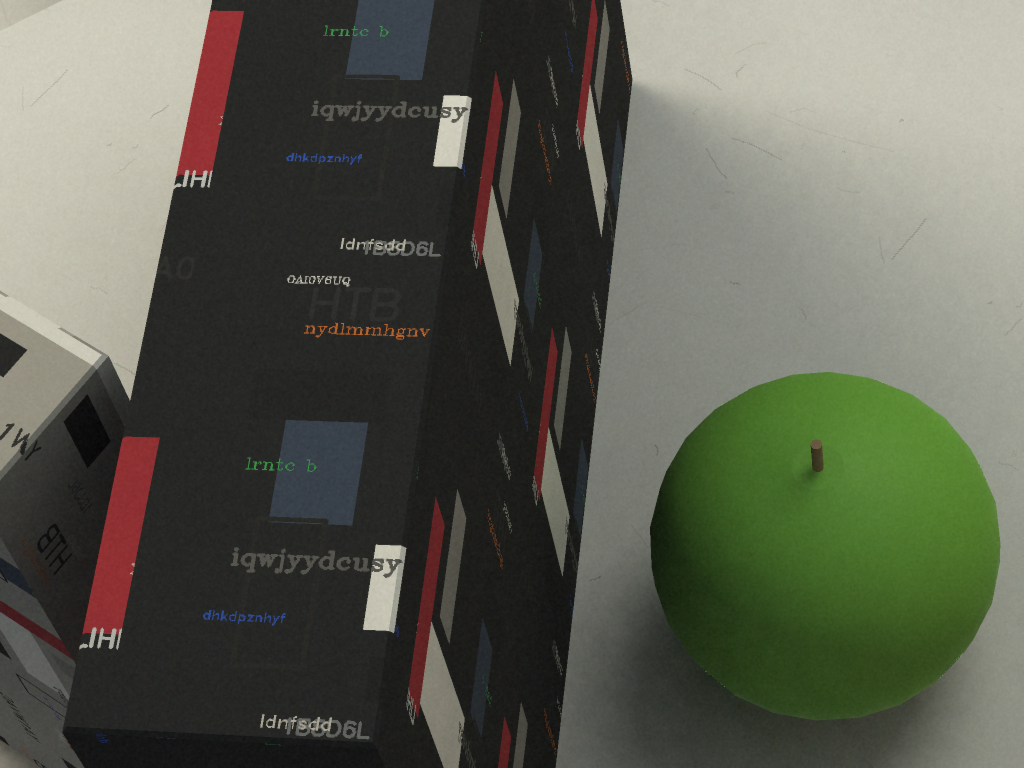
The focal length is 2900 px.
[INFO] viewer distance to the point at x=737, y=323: 749 millimeters.
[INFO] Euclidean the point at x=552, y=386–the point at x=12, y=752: 166 millimeters.
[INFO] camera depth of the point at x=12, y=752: 712 millimeters.
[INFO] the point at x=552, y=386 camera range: 668 millimeters.
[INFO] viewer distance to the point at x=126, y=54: 821 millimeters.
